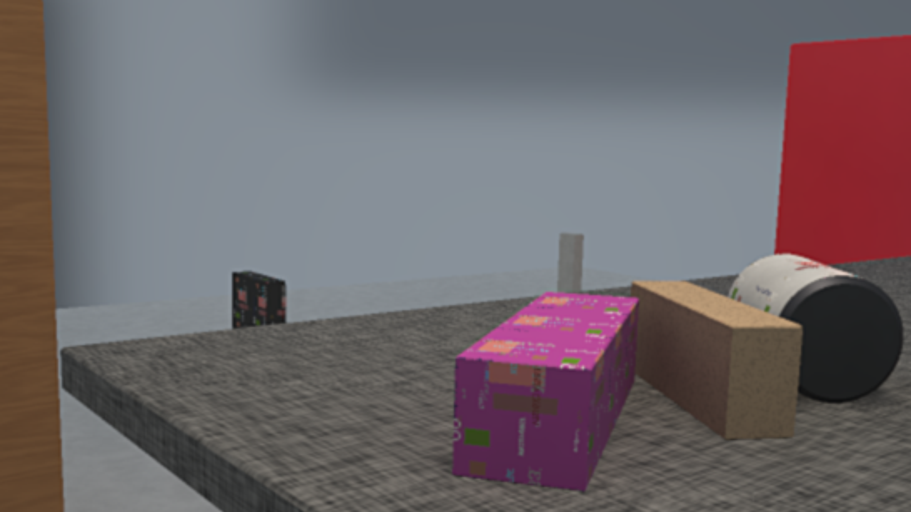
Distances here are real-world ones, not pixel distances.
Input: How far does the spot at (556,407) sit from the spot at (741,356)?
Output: approx. 11.9 centimetres
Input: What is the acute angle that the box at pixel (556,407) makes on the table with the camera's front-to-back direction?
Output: approx. 17°
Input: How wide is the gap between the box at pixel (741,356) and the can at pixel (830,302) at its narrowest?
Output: approx. 1.9 centimetres
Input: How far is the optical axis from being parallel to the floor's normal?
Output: approx. 83°
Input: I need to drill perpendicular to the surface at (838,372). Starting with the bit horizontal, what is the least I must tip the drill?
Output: approx. 0°
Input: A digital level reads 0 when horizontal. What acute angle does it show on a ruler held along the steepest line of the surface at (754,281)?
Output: approx. 51°
